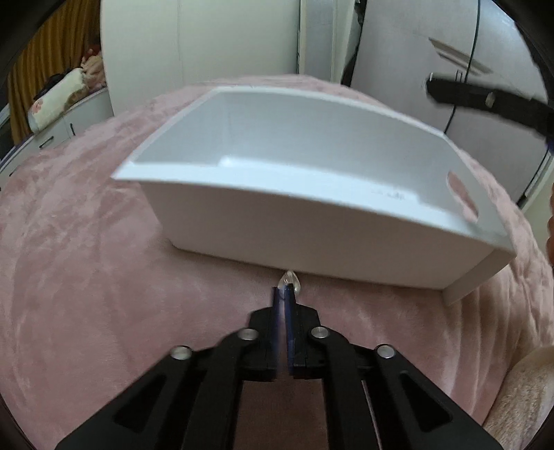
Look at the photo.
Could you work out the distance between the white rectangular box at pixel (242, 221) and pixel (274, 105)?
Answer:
~0.162 m.
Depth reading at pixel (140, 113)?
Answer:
~0.364 m.
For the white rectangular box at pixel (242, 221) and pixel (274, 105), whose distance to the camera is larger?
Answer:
Pixel (274, 105).
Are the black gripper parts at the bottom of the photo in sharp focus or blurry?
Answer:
The black gripper parts at the bottom look somewhat blurry.
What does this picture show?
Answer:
A robot or hand-held gripper's black jaws point toward an open white box resting on a pinkish, cloth-like surface in a room with pale cabinets.
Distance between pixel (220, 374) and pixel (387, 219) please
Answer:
~0.101 m.
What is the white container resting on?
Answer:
The white container is resting on a pinkish, fabric-like surface.
